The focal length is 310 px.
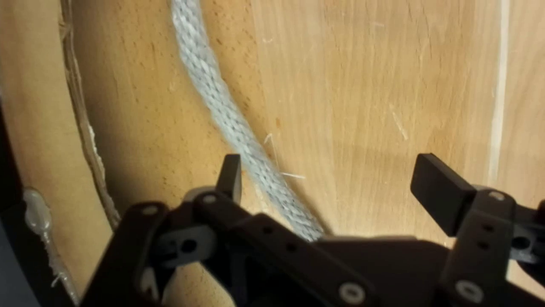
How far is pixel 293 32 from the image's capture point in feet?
0.657

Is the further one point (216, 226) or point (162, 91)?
point (162, 91)

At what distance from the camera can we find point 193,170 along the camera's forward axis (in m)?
0.216

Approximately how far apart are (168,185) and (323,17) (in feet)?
0.504

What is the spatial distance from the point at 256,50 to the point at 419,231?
0.552 ft

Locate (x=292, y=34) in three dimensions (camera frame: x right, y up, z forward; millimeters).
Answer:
(12, 77, 201)

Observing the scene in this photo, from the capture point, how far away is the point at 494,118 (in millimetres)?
201

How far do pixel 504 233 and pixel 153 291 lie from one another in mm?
96

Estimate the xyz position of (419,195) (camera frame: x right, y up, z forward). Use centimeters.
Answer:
(7.2, -2.0, 15.4)

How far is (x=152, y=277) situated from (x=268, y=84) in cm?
15.3

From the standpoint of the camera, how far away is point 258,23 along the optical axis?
7.90 inches

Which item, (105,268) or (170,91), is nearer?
(105,268)

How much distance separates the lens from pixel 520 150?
204 mm

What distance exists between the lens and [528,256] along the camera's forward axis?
115mm

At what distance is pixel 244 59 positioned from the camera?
0.672 ft

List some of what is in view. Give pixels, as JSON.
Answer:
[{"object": "rope", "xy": [230, 119]}]

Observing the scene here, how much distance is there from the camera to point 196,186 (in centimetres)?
21.9

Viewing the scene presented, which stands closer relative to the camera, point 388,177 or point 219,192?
point 219,192
